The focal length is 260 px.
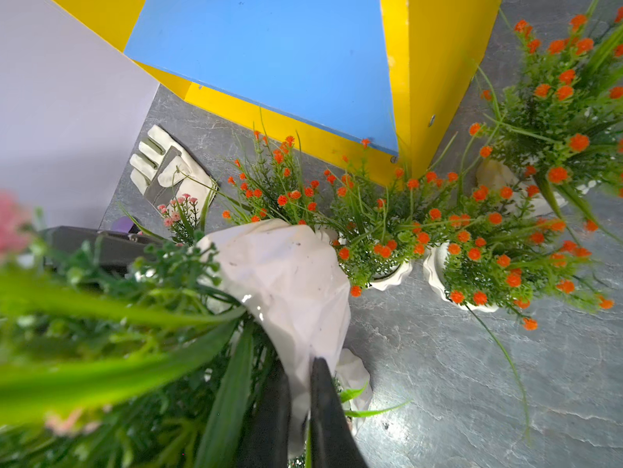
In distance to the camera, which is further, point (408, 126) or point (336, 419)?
point (408, 126)

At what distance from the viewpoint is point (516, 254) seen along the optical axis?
0.194m

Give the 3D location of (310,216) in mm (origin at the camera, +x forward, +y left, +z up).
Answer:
(249, 2, 16)

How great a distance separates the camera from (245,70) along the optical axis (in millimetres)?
307

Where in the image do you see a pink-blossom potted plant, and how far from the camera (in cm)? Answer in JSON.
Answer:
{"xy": [284, 275], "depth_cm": 9.8}

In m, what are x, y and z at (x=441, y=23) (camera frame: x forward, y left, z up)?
(0.143, -0.069, 0.106)

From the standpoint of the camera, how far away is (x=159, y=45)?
1.224ft

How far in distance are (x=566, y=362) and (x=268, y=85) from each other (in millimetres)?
422

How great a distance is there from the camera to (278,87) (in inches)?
11.28

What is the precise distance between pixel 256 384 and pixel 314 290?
36 mm

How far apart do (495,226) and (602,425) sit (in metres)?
0.246

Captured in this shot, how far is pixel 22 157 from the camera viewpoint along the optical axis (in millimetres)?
467

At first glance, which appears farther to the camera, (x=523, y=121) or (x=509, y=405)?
(x=509, y=405)

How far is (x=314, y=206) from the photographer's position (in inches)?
9.88

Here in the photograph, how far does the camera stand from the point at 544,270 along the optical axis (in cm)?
18.7

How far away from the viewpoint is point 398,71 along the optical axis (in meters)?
0.137

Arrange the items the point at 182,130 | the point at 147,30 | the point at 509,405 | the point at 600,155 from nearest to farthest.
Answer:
the point at 600,155
the point at 509,405
the point at 147,30
the point at 182,130

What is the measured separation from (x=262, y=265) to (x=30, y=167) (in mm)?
679
